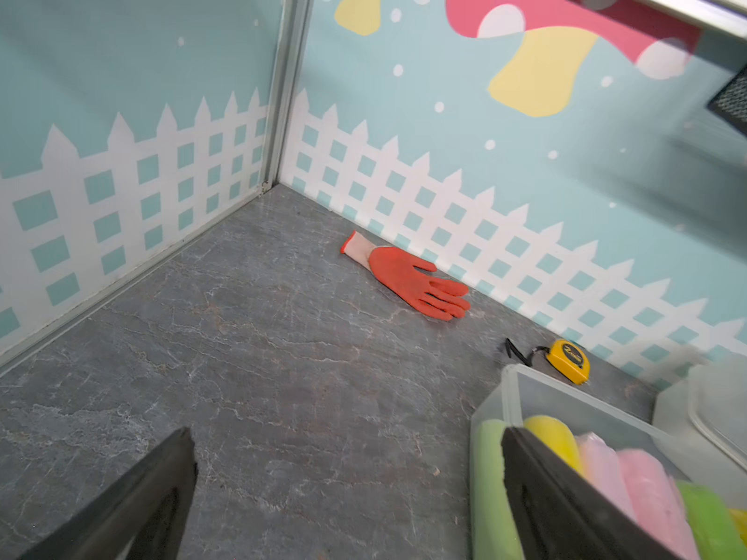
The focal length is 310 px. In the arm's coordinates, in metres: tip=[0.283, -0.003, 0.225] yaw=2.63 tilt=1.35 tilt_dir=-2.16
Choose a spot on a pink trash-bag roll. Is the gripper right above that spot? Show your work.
Pink trash-bag roll: pixel (656, 506)
Going straight down, the gripper lands: below the picture
Error right in the picture: about 0.319 m
Error up in the picture: about 0.040 m
Picture right, in the arm's axes = (cos(yaw), sin(yaw)) = (cos(2.63), sin(2.63)) = (-0.872, 0.490)
Picture up, in the arm's axes = (-sin(yaw), cos(yaw)) = (-0.490, -0.872)
Move = error right * picture right + error up * picture up = 0.319 * (-0.872, 0.490) + 0.040 * (-0.490, -0.872) = (-0.298, 0.121) m
Goal = tip + move = (0.283, -0.003) + (-0.298, 0.121) = (-0.015, 0.118) m
Distance to move = sqrt((-0.298)^2 + 0.121^2) = 0.322 m
Lined up (within 0.02 m)? 0.322 >= 0.02, so no
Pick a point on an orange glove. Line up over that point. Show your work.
Orange glove: pixel (432, 294)
Going straight down, the gripper lands: below the picture
Error right in the picture: about 0.212 m
Error up in the picture: about 0.320 m
Picture right, in the arm's axes = (cos(yaw), sin(yaw)) = (cos(2.63), sin(2.63)) = (-0.872, 0.490)
Picture up, in the arm's axes = (-sin(yaw), cos(yaw)) = (-0.490, -0.872)
Move = error right * picture right + error up * picture up = 0.212 * (-0.872, 0.490) + 0.320 * (-0.490, -0.872) = (-0.342, -0.175) m
Goal = tip + move = (0.283, -0.003) + (-0.342, -0.175) = (-0.059, -0.178) m
Distance to move = sqrt((-0.342)^2 + (-0.175)^2) = 0.384 m
Lined up already (within 0.02 m)? 0.384 >= 0.02, so no
